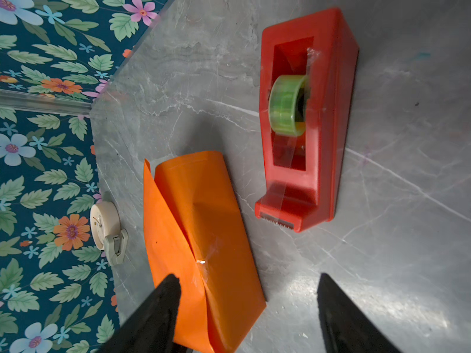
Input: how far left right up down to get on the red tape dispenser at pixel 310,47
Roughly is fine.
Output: 4 centimetres to the right / 10 centimetres up.
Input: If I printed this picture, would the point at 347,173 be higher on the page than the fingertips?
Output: Yes.
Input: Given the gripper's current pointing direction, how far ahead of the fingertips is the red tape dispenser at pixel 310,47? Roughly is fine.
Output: 9 centimetres.
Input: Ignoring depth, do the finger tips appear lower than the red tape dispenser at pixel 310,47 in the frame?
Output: Yes.
